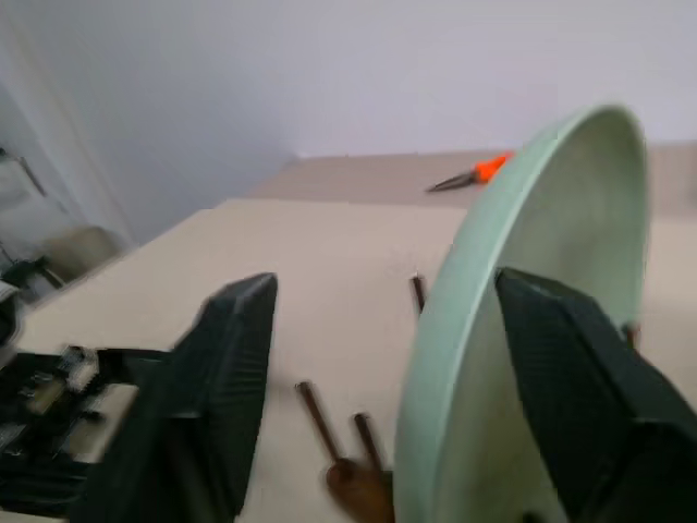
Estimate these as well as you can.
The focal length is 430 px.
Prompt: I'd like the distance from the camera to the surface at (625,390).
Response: 2.4 inches.

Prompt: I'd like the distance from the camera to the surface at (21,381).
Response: 7.9 inches.

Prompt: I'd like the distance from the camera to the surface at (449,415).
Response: 3.6 inches.

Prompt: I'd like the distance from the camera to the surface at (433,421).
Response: 3.6 inches.

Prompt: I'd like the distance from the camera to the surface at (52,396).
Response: 8.1 inches.

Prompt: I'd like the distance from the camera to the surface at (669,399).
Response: 2.4 inches.

